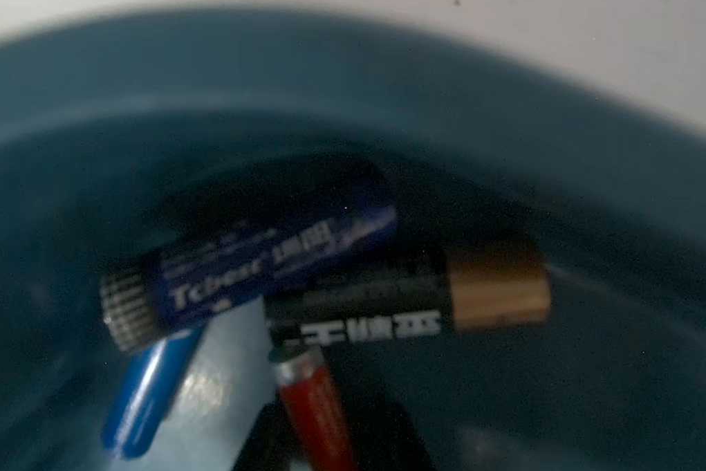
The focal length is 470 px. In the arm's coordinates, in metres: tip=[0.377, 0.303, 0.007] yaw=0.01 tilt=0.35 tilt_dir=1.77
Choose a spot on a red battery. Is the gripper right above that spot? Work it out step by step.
Red battery: at (307, 388)
Spot straight below the gripper: (320, 433)
Offset right in the image ≈ -0.002 m
Offset up in the image ≈ 0.016 m
Image right, in the arm's axes = (cos(yaw), sin(yaw)) = (cos(0.01), sin(0.01)) = (1.000, 0.010)
Image up, in the arm's axes = (-sin(yaw), cos(yaw)) = (-0.010, 1.000)
Move = offset right × image right + offset up × image up = -0.002 × (1.000, 0.010) + 0.016 × (-0.010, 1.000) = (-0.002, 0.016) m
Target = tip + move = (0.377, 0.303) + (-0.002, 0.016) = (0.375, 0.319) m
Distance to move = √((-0.002)² + 0.016²) = 0.016 m
Lined up (within 0.02 m)? 0.016 < 0.02, so yes
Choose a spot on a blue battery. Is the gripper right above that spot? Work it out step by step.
Blue battery: at (155, 371)
Spot straight below the gripper: (320, 433)
Offset right in the image ≈ -0.031 m
Offset up in the image ≈ 0.014 m
Image right, in the arm's axes = (cos(yaw), sin(yaw)) = (cos(0.01), sin(0.01)) = (1.000, 0.010)
Image up, in the arm's axes = (-sin(yaw), cos(yaw)) = (-0.010, 1.000)
Move = offset right × image right + offset up × image up = -0.031 × (1.000, 0.010) + 0.014 × (-0.010, 1.000) = (-0.031, 0.014) m
Target = tip + move = (0.377, 0.303) + (-0.031, 0.014) = (0.346, 0.317) m
Distance to move = √((-0.031)² + 0.014²) = 0.034 m
Lined up (within 0.02 m)? 0.034 ≥ 0.02, so no
